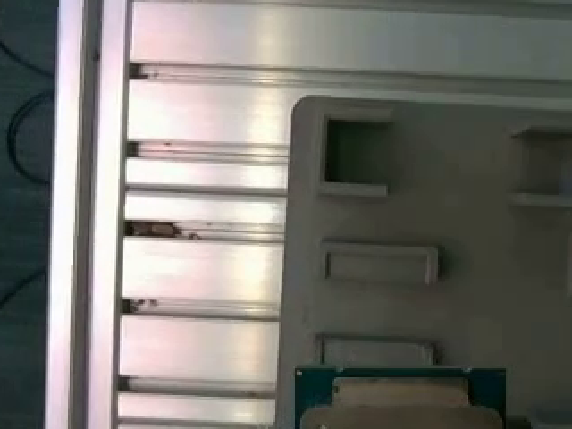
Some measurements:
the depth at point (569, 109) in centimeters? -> 34.5cm.
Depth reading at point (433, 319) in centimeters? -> 34.9cm.
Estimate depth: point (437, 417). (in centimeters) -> 14.7cm.
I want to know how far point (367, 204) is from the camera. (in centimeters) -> 34.9cm.
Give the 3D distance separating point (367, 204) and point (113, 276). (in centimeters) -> 13.3cm.
